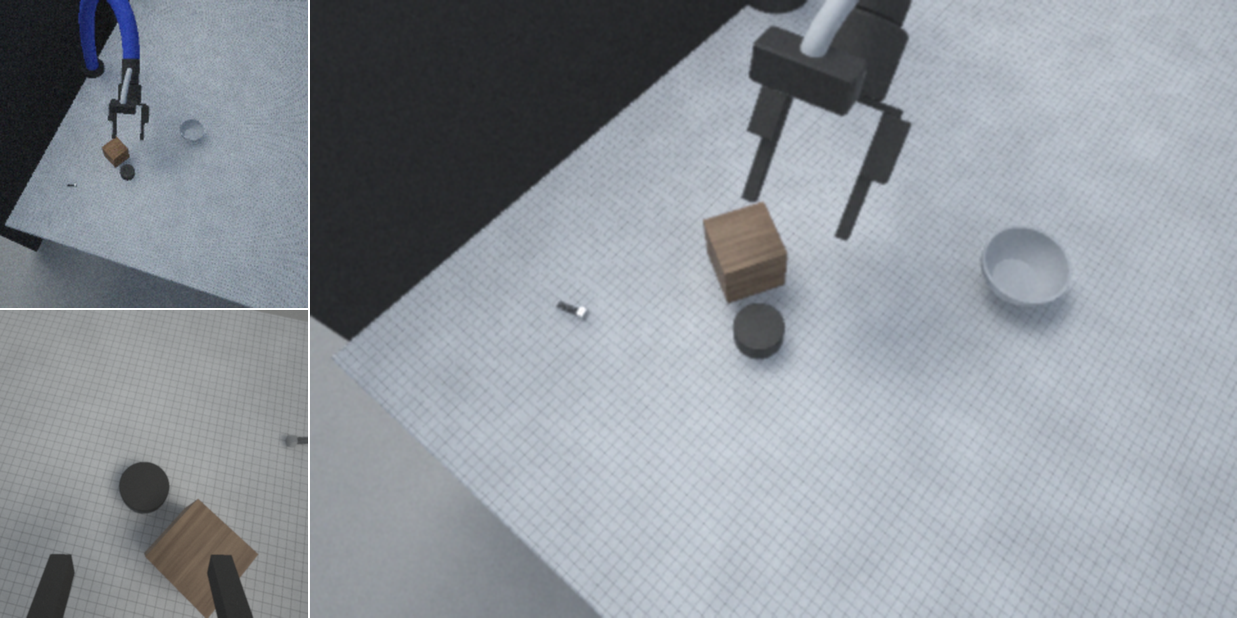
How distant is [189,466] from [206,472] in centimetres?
1.9

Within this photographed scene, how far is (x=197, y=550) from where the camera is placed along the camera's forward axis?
0.631 feet

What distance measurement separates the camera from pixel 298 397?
11.80 inches

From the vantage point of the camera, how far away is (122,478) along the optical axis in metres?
0.240

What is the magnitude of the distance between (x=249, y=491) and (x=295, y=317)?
153.2cm

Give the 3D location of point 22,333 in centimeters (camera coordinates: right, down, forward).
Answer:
(-15.3, -15.2, 30.5)

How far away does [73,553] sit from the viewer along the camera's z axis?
24.2cm

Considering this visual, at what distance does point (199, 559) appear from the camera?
191 millimetres

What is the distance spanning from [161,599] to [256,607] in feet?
0.278

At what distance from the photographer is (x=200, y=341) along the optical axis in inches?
12.36

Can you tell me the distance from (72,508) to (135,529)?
63mm

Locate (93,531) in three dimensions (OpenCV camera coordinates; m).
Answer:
(-0.057, 0.064, 0.248)

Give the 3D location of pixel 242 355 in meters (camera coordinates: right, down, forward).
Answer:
(0.103, -0.126, 0.311)

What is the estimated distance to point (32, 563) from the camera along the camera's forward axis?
0.780ft

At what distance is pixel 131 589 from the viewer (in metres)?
0.236

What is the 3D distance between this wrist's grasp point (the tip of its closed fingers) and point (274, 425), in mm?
225

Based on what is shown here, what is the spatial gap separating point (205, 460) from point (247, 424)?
0.207 feet

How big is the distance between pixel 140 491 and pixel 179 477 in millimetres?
49

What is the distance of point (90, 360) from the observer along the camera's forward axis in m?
0.299
